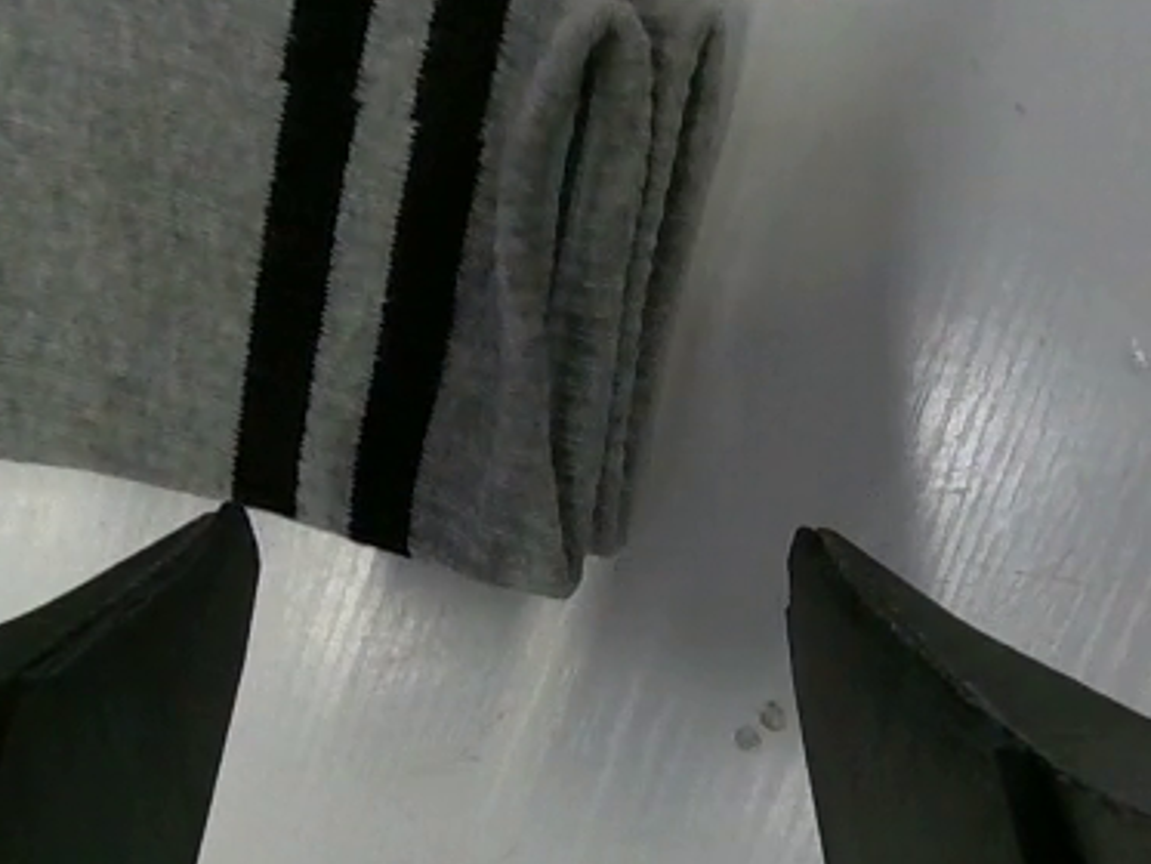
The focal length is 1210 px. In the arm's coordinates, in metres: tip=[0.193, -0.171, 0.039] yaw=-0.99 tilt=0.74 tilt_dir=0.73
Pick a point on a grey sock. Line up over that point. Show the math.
Grey sock: at (285, 214)
Going straight down, the gripper lands at: (533, 528)
Error right in the picture ≈ -0.037 m
Error up in the picture ≈ 0.040 m
Picture right, in the arm's axes = (cos(yaw), sin(yaw)) = (cos(-0.99), sin(-0.99)) = (0.549, -0.836)
Picture up, in the arm's axes = (-sin(yaw), cos(yaw)) = (0.836, 0.549)
Move = error right · picture right + error up · picture up = -0.037 · (0.549, -0.836) + 0.040 · (0.836, 0.549) = (0.013, 0.053) m
New position = tip + move = (0.193, -0.171) + (0.013, 0.053) = (0.206, -0.118) m
Distance to move = √(0.013² + 0.053²) = 0.055 m
Lined up before moving (within 0.02 m)? 0.055 ≥ 0.02, so no
